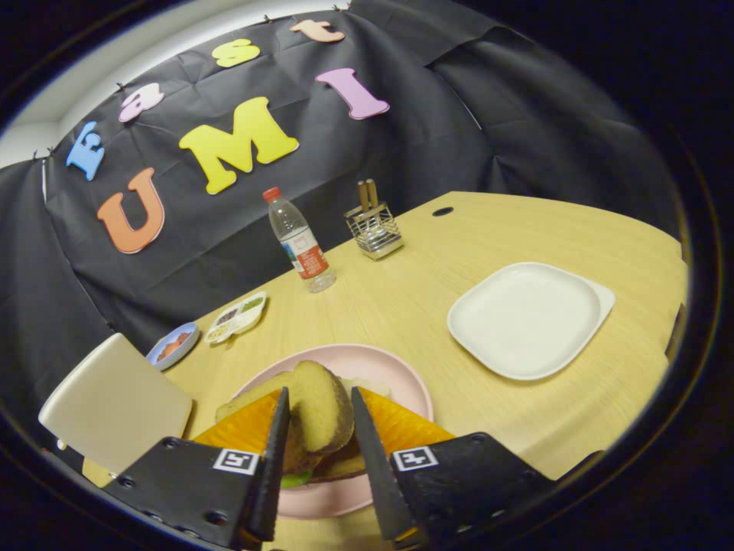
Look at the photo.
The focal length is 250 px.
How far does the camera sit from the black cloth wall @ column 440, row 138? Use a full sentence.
The z-distance from the camera to the black cloth wall @ column 440, row 138 is 78.0 centimeters.

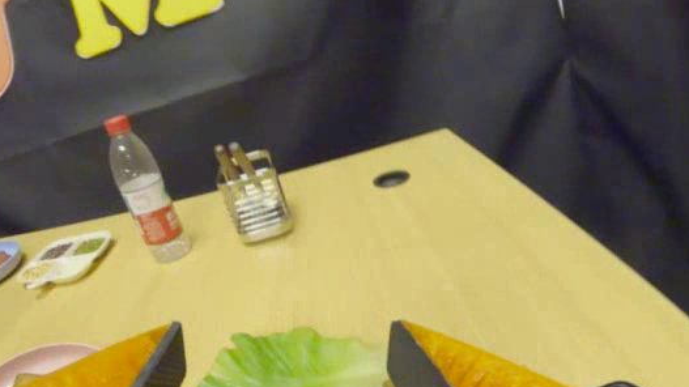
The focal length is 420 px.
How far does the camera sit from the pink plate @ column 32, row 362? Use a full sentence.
The z-distance from the camera to the pink plate @ column 32, row 362 is 31.8 centimeters.

